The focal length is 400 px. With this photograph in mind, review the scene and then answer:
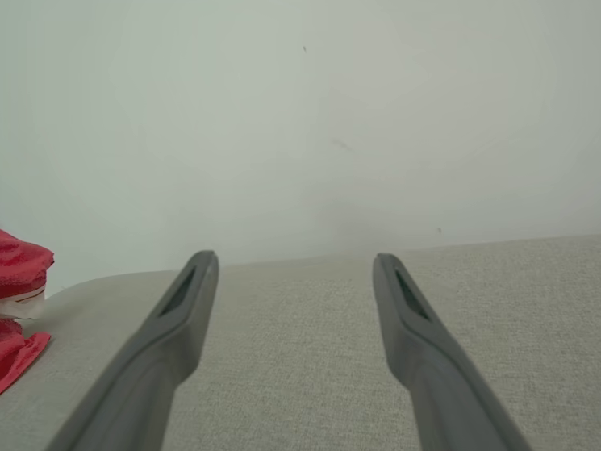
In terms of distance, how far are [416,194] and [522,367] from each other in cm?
43.4

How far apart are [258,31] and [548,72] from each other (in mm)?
422

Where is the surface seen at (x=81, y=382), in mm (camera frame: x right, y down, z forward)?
(-189, 136, 346)

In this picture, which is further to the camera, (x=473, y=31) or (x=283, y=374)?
(x=473, y=31)

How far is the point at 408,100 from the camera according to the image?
0.59 m

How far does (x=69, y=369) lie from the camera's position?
0.37 meters

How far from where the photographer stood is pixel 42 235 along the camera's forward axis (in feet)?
3.32

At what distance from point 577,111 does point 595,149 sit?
6.1 centimetres

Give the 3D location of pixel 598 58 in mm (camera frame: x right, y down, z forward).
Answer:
(385, -215, 491)

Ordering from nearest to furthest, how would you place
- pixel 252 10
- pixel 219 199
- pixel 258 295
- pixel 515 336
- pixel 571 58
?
pixel 515 336 < pixel 258 295 < pixel 571 58 < pixel 252 10 < pixel 219 199

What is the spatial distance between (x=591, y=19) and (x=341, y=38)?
32.3 centimetres

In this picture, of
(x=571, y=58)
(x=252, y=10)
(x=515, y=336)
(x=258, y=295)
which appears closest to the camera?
(x=515, y=336)

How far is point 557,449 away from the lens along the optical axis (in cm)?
19.2

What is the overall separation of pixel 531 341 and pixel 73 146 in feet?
2.95

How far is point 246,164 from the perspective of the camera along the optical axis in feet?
2.38

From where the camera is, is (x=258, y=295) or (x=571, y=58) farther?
(x=571, y=58)

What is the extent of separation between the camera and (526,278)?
32.5 cm

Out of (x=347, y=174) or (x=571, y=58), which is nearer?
(x=571, y=58)

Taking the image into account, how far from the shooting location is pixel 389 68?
0.58 metres

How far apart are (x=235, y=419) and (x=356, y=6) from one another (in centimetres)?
54.3

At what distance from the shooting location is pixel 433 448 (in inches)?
2.80

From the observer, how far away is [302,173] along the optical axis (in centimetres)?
69.7

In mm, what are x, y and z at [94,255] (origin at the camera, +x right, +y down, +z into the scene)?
(-507, 74, 978)
